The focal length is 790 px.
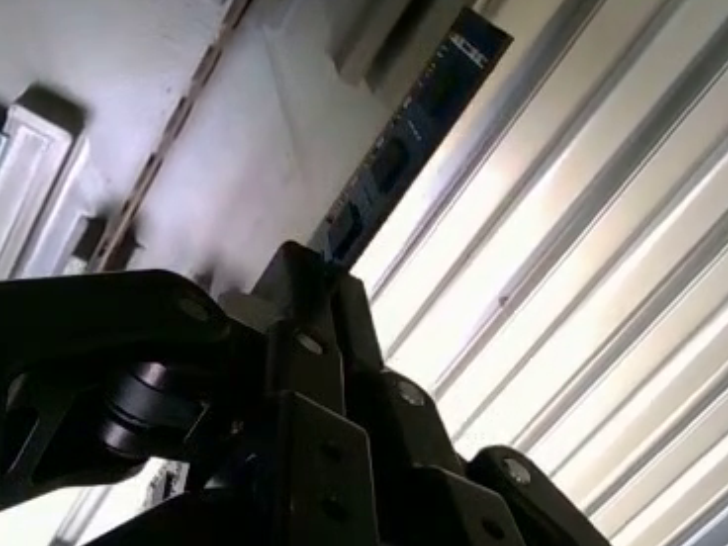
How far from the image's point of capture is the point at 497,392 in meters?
0.266

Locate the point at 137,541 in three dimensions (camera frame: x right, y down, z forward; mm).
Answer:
(-22, 27, 74)

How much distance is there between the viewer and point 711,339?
26.3cm

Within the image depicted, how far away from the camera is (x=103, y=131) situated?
21.1cm

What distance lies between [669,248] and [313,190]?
0.110 m

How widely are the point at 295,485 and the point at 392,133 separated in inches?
3.43

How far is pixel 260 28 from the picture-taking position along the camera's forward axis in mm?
204

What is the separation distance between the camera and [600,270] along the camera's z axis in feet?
0.817

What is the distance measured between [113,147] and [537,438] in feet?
0.560

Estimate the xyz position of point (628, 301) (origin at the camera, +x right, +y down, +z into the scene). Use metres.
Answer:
(0.082, 0.009, 0.255)

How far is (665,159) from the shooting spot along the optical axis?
23.5cm

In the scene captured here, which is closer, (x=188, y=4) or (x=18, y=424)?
(x=18, y=424)

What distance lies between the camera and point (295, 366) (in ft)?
0.353

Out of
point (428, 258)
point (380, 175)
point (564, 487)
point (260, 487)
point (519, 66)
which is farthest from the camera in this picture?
point (564, 487)

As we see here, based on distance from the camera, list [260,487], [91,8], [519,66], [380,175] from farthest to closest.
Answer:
[519,66]
[91,8]
[380,175]
[260,487]

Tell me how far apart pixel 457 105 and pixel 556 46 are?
9.0cm

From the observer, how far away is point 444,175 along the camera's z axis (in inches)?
9.11

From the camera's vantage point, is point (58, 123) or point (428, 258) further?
point (428, 258)

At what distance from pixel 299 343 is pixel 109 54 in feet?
0.406

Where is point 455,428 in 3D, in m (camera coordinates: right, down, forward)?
(0.031, 0.054, 0.272)

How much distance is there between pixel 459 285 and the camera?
0.247 m

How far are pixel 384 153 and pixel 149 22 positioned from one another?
0.087 meters

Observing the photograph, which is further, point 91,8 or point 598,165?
point 598,165
